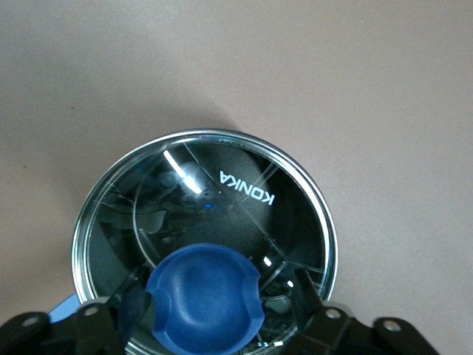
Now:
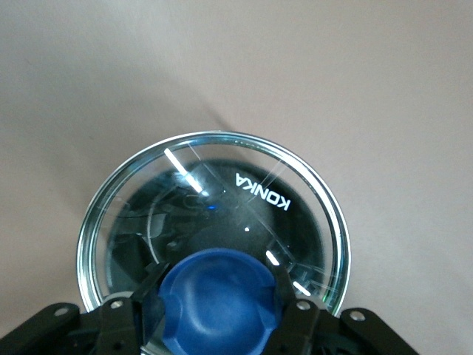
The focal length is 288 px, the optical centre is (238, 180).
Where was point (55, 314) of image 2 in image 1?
on the gripper
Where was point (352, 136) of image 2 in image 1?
[366, 116]
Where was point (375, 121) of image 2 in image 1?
[391, 100]
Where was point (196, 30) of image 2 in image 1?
out of view
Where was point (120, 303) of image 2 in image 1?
on the gripper
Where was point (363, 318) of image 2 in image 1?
on the gripper
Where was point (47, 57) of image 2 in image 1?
[19, 13]
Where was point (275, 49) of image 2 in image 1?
[283, 13]
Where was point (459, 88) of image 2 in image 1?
out of view
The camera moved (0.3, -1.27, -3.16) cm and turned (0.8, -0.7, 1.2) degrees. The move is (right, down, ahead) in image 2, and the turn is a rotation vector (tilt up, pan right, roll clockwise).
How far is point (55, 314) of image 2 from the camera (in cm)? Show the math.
Match in image 1: it moves with the camera, so can't triangulate
Depth by eye ≈ 10.4 cm
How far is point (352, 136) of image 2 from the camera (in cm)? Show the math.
Match in image 1: (366, 116)
Lens distortion: small
Without the rotation = (366, 116) rotated by (-0.8, 0.7, -1.2) degrees = (369, 117)
Disparity in y = 117 − 136 = -19 px
Pixels from centre = 117 − 180 = -63 px
Depth = (focal length × move down − pixels from centre × move ahead) / disparity = (288 × (-1.27) − (-63) × (-3.16)) / (-19) = (-365.76 − 199.08) / (-19) = -564.84 / (-19) = 29.7 cm
